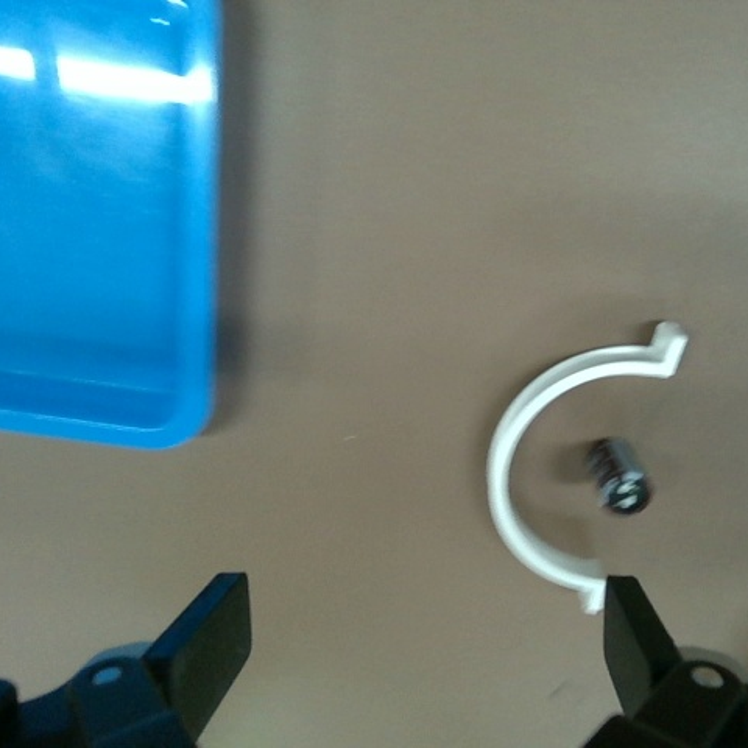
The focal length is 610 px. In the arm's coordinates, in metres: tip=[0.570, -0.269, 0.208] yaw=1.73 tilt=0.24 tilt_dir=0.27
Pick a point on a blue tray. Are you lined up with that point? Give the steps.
Blue tray: at (91, 94)
Going straight down, the gripper lands at: (436, 371)
Gap right in the picture ≈ -0.173 m
Gap up in the picture ≈ 0.156 m
Picture right, in the arm's axes = (cos(yaw), sin(yaw)) = (cos(1.73), sin(1.73)) = (-0.159, 0.987)
Picture up, in the arm's axes = (-sin(yaw), cos(yaw)) = (-0.987, -0.159)
Move = gap right × picture right + gap up × picture up = -0.173 × (-0.159, 0.987) + 0.156 × (-0.987, -0.159) = (-0.126, -0.196) m
New position = tip + move = (0.570, -0.269) + (-0.126, -0.196) = (0.444, -0.465) m
Length of the move = √((-0.126)² + (-0.196)²) = 0.233 m
Lined up (within 0.02 m)? 0.233 ≥ 0.02, so no
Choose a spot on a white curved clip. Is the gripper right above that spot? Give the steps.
White curved clip: at (655, 359)
Going straight down, the gripper lands at: (436, 371)
Gap right in the picture ≈ 0.126 m
Gap up in the picture ≈ 0.009 m
Picture right, in the arm's axes = (cos(yaw), sin(yaw)) = (cos(1.73), sin(1.73)) = (-0.159, 0.987)
Picture up, in the arm's axes = (-sin(yaw), cos(yaw)) = (-0.987, -0.159)
Move = gap right × picture right + gap up × picture up = 0.126 × (-0.159, 0.987) + 0.009 × (-0.987, -0.159) = (-0.029, 0.123) m
New position = tip + move = (0.570, -0.269) + (-0.029, 0.123) = (0.541, -0.146) m
Length of the move = √((-0.029)² + 0.123²) = 0.126 m
Lined up (within 0.02 m)? 0.126 ≥ 0.02, so no
